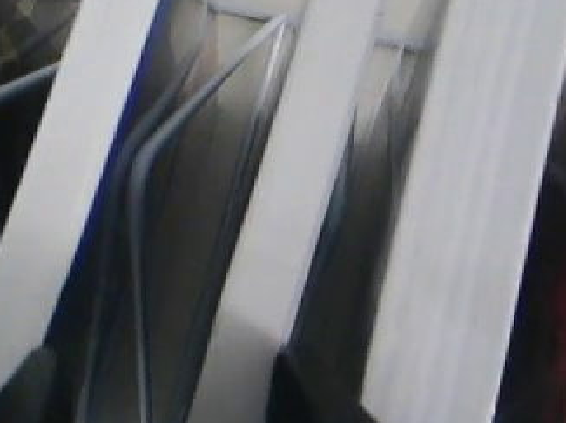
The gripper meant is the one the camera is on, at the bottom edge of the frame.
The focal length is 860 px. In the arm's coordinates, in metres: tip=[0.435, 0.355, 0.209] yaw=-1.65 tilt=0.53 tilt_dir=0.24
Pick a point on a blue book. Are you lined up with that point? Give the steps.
Blue book: at (96, 140)
Spot straight below the gripper: (179, 403)
Gap right in the picture ≈ -0.015 m
Gap up in the picture ≈ 0.040 m
Picture right, in the arm's axes = (cos(yaw), sin(yaw)) = (cos(-1.65), sin(-1.65)) = (-0.079, -0.997)
Picture up, in the arm's axes = (-sin(yaw), cos(yaw)) = (0.997, -0.079)
Move = gap right × picture right + gap up × picture up = -0.015 × (-0.079, -0.997) + 0.040 × (0.997, -0.079) = (0.041, 0.012) m
Goal = tip + move = (0.435, 0.355) + (0.041, 0.012) = (0.476, 0.367) m
Distance to move = √(0.041² + 0.012²) = 0.043 m
Lined up (within 0.02 m)? 0.043 ≥ 0.02, so no
